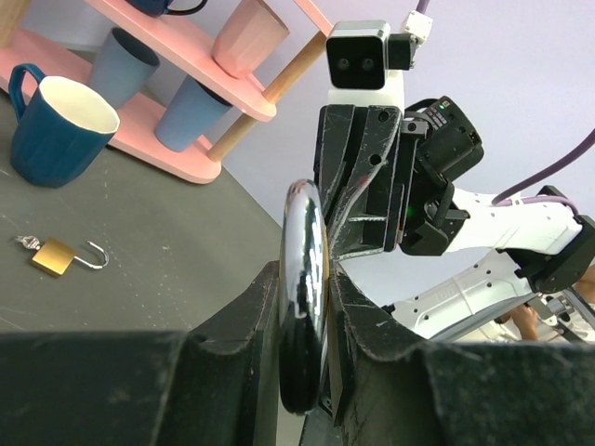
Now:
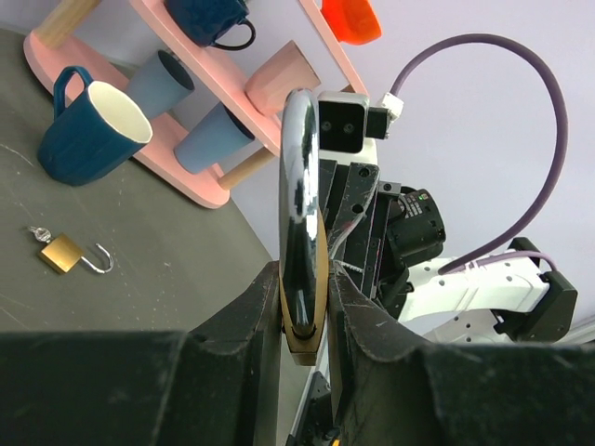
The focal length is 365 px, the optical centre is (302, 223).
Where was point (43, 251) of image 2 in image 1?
[34, 258]
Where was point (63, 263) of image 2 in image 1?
[57, 266]
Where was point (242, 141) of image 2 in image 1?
[220, 110]
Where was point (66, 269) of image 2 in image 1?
[61, 272]
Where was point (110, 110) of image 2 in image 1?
[67, 105]
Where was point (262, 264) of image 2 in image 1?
[266, 230]
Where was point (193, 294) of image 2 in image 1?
[197, 272]
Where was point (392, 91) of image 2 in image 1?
moved
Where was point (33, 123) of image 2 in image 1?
[0, 130]
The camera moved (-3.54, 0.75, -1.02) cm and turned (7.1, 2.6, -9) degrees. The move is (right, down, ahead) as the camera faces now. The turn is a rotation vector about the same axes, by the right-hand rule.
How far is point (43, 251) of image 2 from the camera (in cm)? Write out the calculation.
Match in image 1: (34, 258)
Lens distortion: small
Corrected for the turn = (34, 258) rotated by (-7.1, -2.6, 9) degrees = (-2, 260)
Shift in x = -2 − 43 = -45 px
Pixels from centre = -2 − 302 = -304 px
Depth = (focal length × move right − pixels from centre × move ahead) / shift = (365 × (-3.54) − (-304) × (-1.02)) / (-45) = (-1292.1 − 310.08) / (-45) = -1602.18 / (-45) = 35.6 cm
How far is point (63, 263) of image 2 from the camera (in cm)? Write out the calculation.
Match in image 1: (57, 266)
Lens distortion: small
Corrected for the turn = (57, 266) rotated by (-7.1, -2.6, 9) degrees = (20, 272)
Shift in x = 20 − 63 = -43 px
Pixels from centre = 20 − 302 = -282 px
Depth = (focal length × move right − pixels from centre × move ahead) / shift = (365 × (-3.54) − (-282) × (-1.02)) / (-43) = (-1292.1 − 287.64) / (-43) = -1579.74 / (-43) = 36.7 cm
